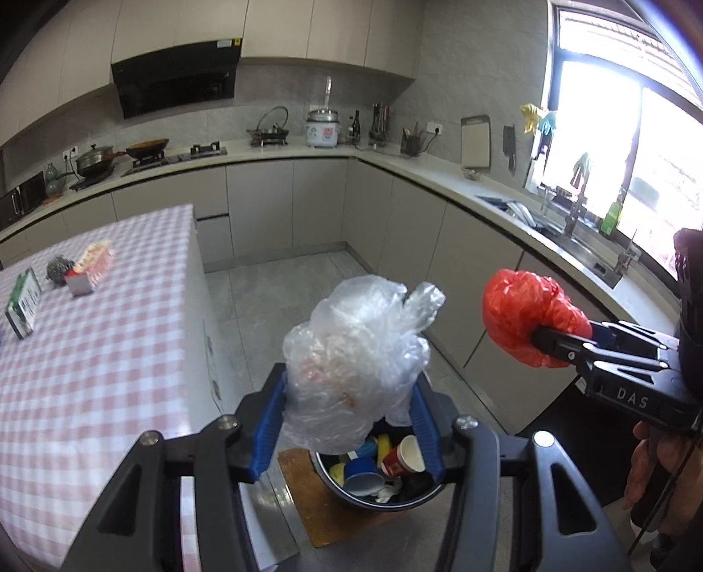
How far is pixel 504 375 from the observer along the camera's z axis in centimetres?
100.7

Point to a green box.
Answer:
(23, 305)

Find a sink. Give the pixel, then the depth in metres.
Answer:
(576, 251), 0.918 metres

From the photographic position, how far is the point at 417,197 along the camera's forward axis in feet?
4.265

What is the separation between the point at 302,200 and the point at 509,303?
179.0cm

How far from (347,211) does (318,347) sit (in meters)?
1.960

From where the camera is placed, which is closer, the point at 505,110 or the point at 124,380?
the point at 124,380

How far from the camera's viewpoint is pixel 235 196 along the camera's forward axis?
5.103ft

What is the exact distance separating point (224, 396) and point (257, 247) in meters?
1.529

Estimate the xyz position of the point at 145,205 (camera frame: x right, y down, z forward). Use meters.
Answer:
(-1.250, -0.515, 1.267)

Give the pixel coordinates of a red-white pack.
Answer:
(92, 265)

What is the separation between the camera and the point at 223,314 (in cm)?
146.7

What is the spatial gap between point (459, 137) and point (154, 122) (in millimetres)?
2201

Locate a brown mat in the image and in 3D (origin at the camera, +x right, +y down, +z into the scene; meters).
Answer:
(317, 519), at (-0.067, 0.485, 0.411)

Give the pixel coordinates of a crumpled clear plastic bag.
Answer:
(357, 354)

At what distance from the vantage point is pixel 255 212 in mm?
1688

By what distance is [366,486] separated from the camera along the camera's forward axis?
1.395ft

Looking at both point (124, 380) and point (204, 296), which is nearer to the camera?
point (124, 380)

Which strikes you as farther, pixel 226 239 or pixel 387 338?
pixel 226 239

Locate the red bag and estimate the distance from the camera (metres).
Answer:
(522,318), 0.153 metres

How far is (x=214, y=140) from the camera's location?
1.701m

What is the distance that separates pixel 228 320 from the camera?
1438 millimetres

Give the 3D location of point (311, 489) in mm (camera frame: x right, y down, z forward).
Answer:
(-86, 440, 467)
